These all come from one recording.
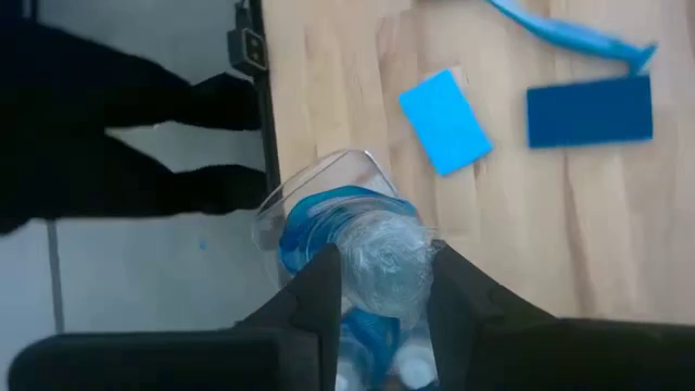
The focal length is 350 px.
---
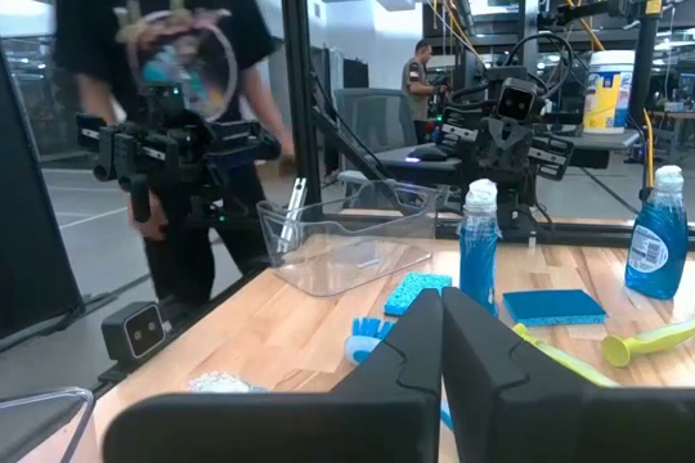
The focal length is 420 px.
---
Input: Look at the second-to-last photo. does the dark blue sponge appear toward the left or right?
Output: right
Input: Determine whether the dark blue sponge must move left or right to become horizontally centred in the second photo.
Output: left
